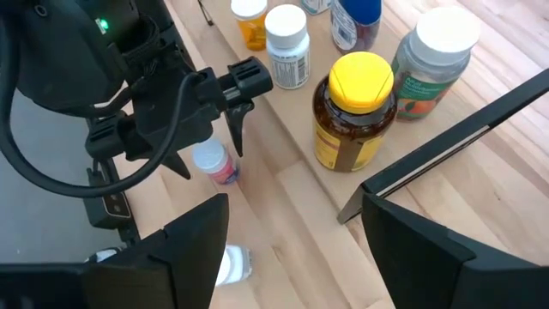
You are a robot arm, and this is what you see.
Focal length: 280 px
Suppose a cable pulls the yellow cap at (361, 72) and the blue-capped bottle at (355, 13) toward the lens at the same speed. Does the yellow cap at (361, 72) arrive first? yes
Is a left pan the correct fix for the yellow cap at (361, 72) being off-centre? no
Would the blue-capped bottle at (355, 13) need a longer hook than the yellow cap at (361, 72) to pull it in to the camera? yes
